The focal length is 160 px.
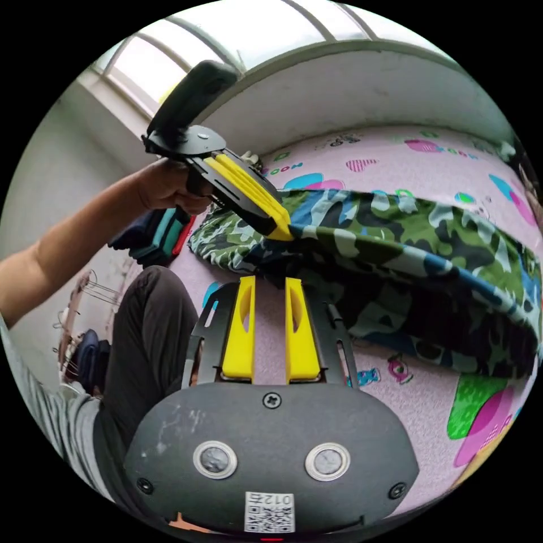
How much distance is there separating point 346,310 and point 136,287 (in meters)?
0.413

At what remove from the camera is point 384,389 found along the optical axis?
0.156 meters

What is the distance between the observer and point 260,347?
280 mm

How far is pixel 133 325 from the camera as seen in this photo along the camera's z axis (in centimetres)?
23.2

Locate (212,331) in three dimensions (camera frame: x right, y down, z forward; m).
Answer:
(-0.028, 0.027, 0.073)

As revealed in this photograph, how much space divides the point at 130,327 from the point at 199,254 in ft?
1.103

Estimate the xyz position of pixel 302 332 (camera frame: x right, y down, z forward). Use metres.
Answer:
(0.016, 0.028, 0.075)

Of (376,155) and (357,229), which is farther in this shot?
(376,155)

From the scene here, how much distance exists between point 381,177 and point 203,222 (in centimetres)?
68.2

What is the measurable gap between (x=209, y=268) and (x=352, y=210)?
0.432 m

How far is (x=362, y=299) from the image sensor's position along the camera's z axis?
21.5 cm

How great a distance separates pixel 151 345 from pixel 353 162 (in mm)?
747

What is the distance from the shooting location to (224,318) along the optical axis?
80 mm

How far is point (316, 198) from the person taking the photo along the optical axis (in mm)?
371

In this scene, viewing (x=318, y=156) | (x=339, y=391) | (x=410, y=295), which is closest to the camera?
(x=339, y=391)

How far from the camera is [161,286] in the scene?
288mm

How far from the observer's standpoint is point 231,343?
2.71 inches

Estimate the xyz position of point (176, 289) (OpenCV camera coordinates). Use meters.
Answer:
(-0.199, 0.029, 0.305)

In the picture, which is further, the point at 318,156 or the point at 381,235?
the point at 318,156

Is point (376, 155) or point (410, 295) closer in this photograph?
point (410, 295)

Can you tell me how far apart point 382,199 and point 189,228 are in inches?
34.06

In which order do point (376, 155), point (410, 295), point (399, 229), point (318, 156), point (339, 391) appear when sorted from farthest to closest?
point (318, 156), point (376, 155), point (399, 229), point (410, 295), point (339, 391)

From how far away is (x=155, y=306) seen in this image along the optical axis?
257mm
